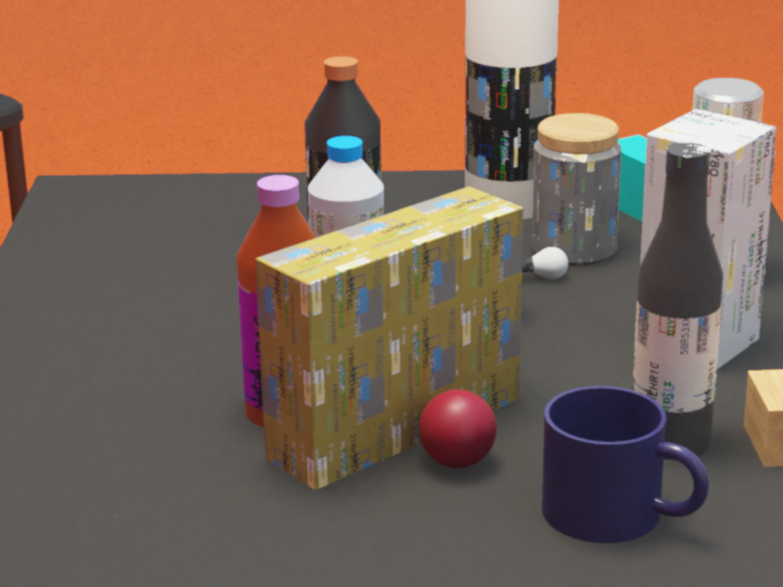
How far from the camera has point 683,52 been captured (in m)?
4.292

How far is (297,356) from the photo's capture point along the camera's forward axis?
1.214 m

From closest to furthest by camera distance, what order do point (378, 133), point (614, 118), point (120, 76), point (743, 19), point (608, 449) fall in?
point (608, 449), point (378, 133), point (614, 118), point (120, 76), point (743, 19)

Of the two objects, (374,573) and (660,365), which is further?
(660,365)

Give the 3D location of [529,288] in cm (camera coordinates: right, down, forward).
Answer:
(12.3, -0.5, 155.7)

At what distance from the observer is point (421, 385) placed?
1.285 meters

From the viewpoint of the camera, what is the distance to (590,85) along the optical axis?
4.063 meters

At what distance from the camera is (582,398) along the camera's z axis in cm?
122.0

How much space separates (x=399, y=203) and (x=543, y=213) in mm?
204

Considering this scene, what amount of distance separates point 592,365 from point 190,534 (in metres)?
0.390

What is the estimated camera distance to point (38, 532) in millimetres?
1201

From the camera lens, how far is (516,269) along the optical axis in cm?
131.5

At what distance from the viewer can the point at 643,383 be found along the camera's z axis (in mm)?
1267

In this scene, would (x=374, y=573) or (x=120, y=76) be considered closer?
(x=374, y=573)

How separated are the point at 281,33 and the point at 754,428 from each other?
3.330 metres

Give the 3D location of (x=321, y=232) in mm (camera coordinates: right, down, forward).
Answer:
(-61, -53, 1517)

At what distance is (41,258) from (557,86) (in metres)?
2.571
